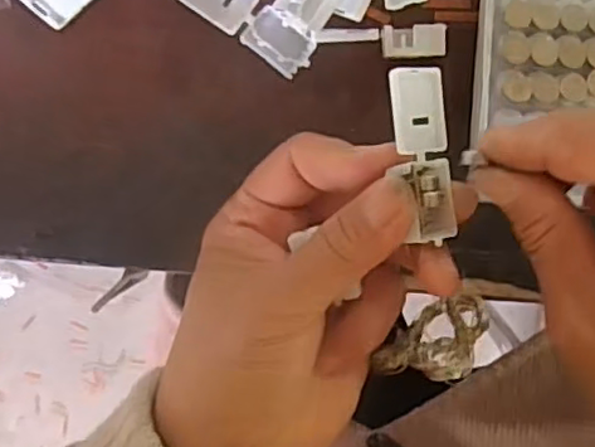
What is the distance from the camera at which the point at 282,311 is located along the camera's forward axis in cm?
23.8

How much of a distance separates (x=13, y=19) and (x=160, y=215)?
0.309 feet

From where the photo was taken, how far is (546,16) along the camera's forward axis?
278 millimetres

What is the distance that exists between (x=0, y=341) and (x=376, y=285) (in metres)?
0.891

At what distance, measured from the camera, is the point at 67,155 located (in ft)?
1.031

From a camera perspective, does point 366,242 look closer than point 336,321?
Yes

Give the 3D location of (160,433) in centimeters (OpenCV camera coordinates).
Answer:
(-4.3, 6.7, 25.8)

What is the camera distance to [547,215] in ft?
0.694

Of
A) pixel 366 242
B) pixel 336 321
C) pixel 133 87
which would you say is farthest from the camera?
pixel 133 87

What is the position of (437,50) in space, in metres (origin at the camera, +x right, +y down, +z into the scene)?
(0.056, -0.070, 0.291)

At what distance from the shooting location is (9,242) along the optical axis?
31.8 cm

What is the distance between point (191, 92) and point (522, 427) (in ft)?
0.784

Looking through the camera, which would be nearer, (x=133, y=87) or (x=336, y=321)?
(x=336, y=321)

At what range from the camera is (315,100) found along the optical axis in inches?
12.06

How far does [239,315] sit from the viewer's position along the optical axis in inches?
9.56

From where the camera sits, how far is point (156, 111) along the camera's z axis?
1.025ft

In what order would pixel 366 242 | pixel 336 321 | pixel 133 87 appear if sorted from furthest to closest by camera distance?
1. pixel 133 87
2. pixel 336 321
3. pixel 366 242

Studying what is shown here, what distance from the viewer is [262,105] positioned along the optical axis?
309 mm

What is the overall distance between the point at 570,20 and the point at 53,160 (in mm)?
214

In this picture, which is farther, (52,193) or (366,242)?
(52,193)

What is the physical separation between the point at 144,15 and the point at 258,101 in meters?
0.056

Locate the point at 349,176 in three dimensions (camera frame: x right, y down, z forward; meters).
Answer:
(0.017, -0.015, 0.241)

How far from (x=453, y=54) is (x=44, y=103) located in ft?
0.543
